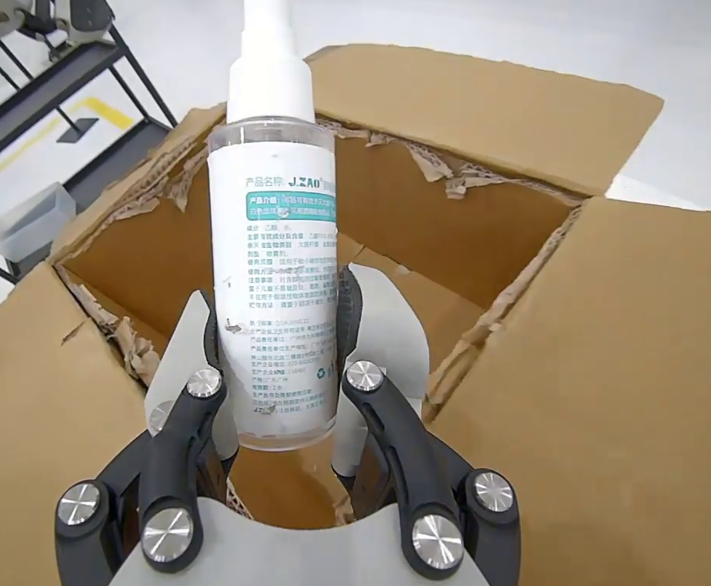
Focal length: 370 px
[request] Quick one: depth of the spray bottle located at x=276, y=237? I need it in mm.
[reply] The depth is 95 millimetres.
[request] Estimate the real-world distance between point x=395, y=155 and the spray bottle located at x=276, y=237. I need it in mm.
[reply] Approximately 190 millimetres.
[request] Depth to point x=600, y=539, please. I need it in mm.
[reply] Close to 118 millimetres.
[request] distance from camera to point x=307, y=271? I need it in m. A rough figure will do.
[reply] That's 0.10 metres.
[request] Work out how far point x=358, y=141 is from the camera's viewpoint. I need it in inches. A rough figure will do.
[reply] The depth is 11 inches.
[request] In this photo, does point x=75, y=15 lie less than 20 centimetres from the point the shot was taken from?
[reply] no
